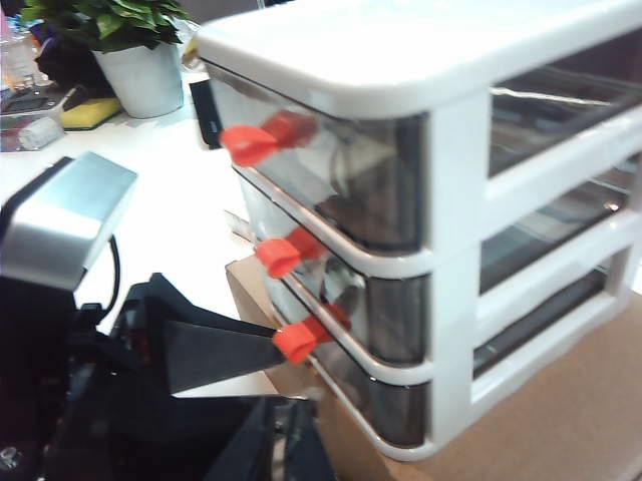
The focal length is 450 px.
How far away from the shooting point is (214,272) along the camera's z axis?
47.5 cm

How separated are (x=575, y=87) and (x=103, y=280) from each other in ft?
1.55

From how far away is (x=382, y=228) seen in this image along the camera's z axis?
13.2 cm

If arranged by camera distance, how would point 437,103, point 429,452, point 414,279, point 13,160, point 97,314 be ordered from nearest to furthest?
point 437,103 < point 414,279 < point 429,452 < point 97,314 < point 13,160

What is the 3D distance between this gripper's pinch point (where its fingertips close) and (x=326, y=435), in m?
0.17

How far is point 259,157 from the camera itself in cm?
14.4

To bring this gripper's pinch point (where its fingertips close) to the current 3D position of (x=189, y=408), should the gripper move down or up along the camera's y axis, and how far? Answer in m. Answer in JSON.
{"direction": "down", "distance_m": 0.027}

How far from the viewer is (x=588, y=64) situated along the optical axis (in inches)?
5.87

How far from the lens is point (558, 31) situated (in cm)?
11.9

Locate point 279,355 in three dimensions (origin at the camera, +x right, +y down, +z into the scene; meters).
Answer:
(-0.024, 0.060, 0.236)

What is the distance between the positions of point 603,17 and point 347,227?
9.3 centimetres

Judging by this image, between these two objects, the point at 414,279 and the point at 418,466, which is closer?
the point at 414,279

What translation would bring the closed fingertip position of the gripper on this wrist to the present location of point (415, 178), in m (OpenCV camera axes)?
(0.032, -0.053, 0.024)

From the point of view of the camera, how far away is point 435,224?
128mm

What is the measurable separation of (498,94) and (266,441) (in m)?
0.11

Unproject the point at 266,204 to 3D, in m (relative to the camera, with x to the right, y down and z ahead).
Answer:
(-0.026, -0.014, 0.193)

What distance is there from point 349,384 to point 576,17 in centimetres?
16.0

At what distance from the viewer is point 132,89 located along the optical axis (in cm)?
89.5

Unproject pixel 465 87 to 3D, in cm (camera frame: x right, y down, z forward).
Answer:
(3.3, -3.6, 11.0)

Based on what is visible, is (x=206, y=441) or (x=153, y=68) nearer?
(x=206, y=441)

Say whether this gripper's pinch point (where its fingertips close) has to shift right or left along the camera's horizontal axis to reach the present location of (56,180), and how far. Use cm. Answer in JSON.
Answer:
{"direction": "left", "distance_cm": 7.7}

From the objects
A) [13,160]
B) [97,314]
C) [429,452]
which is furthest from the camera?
[13,160]

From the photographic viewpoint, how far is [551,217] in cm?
18.6

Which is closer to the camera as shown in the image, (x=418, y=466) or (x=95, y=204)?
(x=95, y=204)

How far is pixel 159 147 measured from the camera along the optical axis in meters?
0.79

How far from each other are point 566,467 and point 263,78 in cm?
18.6

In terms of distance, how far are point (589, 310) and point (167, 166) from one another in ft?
2.10
